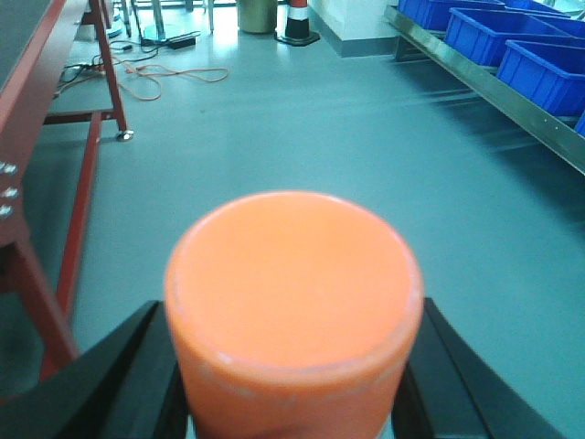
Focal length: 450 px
> Which is farther out, pixel (x=309, y=92) or pixel (x=15, y=380)?
Farther: pixel (x=309, y=92)
> large orange cylinder visible? Return a boolean.
True
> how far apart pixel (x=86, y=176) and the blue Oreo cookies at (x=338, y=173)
The camera can't see the blue Oreo cookies from here.
